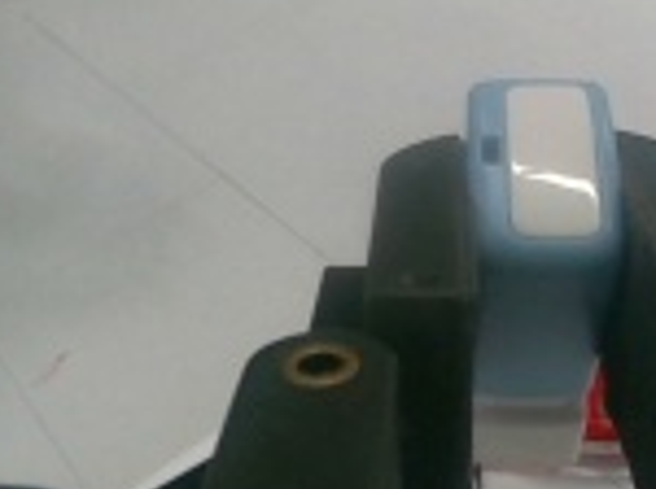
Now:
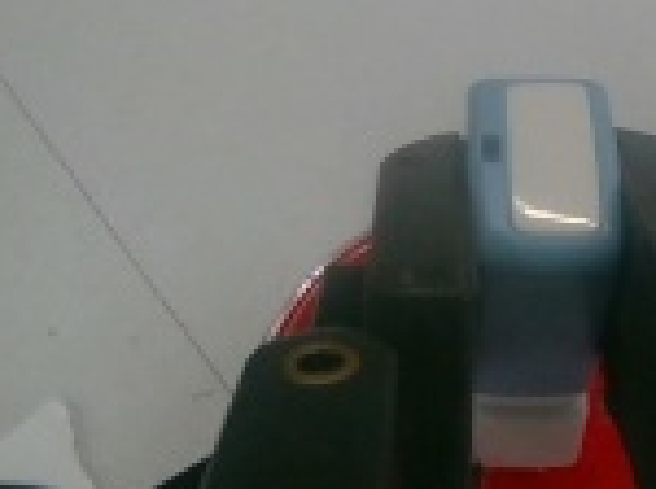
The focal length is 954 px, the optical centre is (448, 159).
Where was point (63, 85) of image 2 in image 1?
[295, 200]
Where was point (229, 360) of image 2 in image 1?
hidden
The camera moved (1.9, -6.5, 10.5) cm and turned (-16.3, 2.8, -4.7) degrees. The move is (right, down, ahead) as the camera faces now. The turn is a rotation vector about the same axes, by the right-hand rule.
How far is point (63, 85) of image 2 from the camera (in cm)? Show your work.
Same point in image 1: (295, 200)
Lens distortion: small
Without the rotation = (295, 200) rotated by (16.3, -2.8, 4.7) degrees = (249, -92)
Parallax in x = 249 - 63 = 186 px
Pixels from centre = 249 - 448 = -199 px
Depth = (focal length × move right - pixels from centre × move ahead) / parallax = (954 × 1.9 - (-199) × 10.5) / 186 = (1812.6 - (-2089.5)) / 186 = 3902.1 / 186 = 21.0 cm
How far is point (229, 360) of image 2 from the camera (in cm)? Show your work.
Same point in image 1: hidden, so can't triangulate
Depth ≈ 16.3 cm
